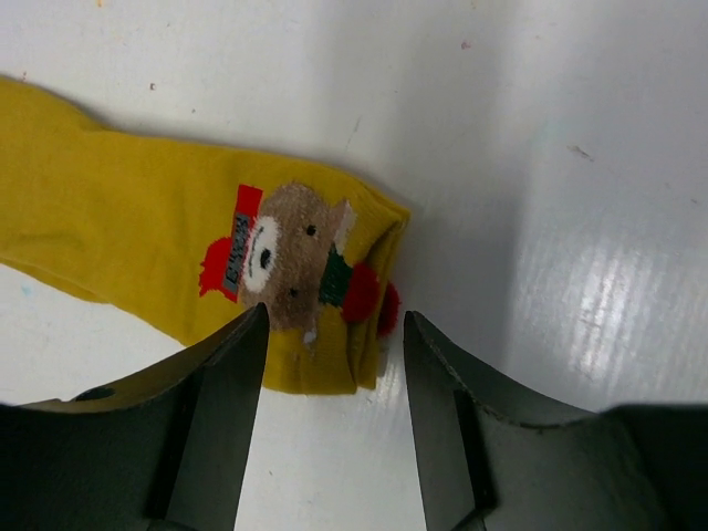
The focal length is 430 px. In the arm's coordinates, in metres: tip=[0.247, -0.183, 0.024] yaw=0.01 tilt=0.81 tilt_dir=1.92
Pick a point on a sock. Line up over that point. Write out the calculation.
Sock: pixel (183, 235)
Where the gripper would land: (335, 319)
Gap right in the image ≈ -0.066 m
Gap up in the image ≈ 0.028 m
Image right, in the arm's axes = (cos(yaw), sin(yaw)) = (cos(0.01), sin(0.01)) = (1.000, 0.010)
Image up, in the arm's axes = (-sin(yaw), cos(yaw)) = (-0.010, 1.000)
Move = gap right × image right + gap up × image up = -0.066 × (1.000, 0.010) + 0.028 × (-0.010, 1.000) = (-0.066, 0.027) m
Goal = tip + move = (0.247, -0.183) + (-0.066, 0.027) = (0.181, -0.156) m
Distance to move = √((-0.066)² + 0.027²) = 0.071 m
Already lined up (within 0.02 m)? 0.071 ≥ 0.02, so no
